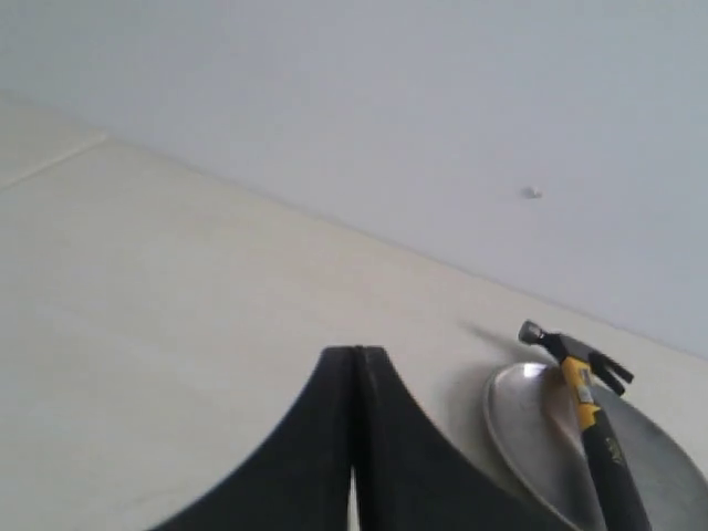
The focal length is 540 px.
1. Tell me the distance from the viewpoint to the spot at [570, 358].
51.8 cm.
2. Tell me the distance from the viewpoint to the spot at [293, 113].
64.1 cm.
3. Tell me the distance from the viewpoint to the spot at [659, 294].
66.2 cm.
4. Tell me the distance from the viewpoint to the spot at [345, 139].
64.4 cm.
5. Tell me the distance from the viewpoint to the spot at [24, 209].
50.6 cm.
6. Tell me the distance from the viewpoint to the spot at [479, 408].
46.3 cm.
